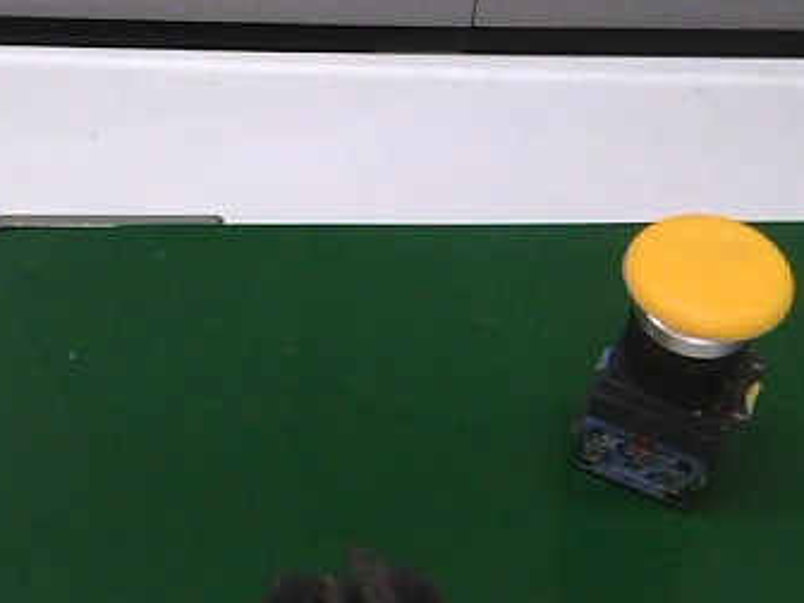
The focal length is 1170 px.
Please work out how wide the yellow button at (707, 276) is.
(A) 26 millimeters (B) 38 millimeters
B
